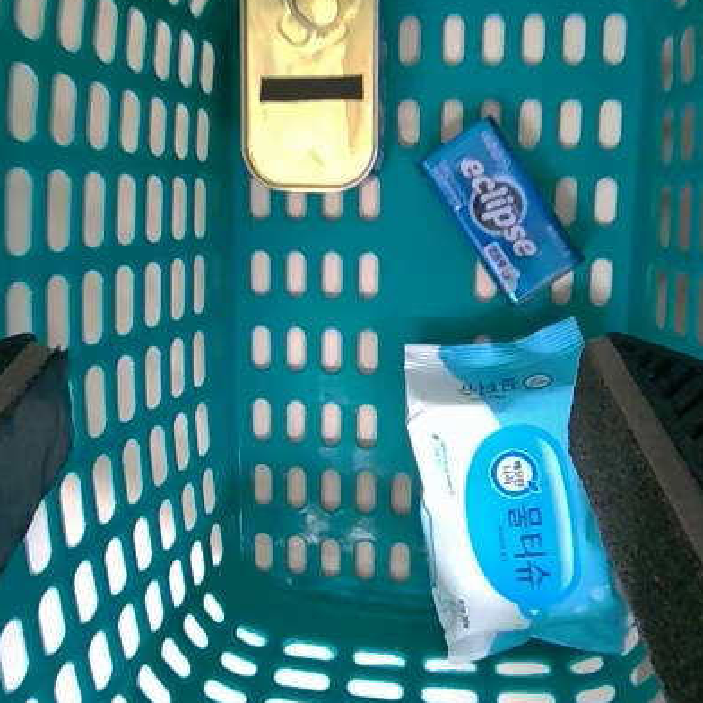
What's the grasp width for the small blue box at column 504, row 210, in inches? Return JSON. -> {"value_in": 1.4}
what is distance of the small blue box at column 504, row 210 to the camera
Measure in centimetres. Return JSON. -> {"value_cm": 30.5}
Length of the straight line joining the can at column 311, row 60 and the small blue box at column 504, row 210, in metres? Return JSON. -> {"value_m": 0.103}
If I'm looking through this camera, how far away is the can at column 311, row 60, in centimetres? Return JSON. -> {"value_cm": 28.0}
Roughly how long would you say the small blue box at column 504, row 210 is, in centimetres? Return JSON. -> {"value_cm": 7.5}
